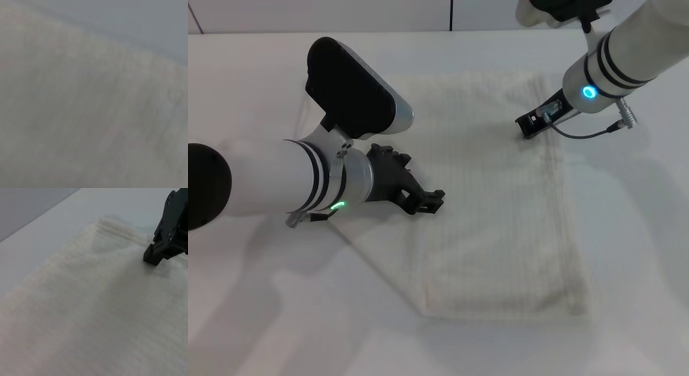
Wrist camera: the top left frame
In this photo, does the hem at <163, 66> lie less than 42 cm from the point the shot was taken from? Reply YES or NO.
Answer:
YES
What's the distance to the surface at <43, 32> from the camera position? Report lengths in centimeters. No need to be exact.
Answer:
22 cm from the camera.
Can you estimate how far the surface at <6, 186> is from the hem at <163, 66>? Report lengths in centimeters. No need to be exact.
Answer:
I get 11 cm.
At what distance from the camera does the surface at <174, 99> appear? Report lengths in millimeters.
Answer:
Estimated at 194 mm.
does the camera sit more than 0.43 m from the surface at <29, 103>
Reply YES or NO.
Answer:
NO
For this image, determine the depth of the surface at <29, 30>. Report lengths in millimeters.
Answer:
Depth: 223 mm.
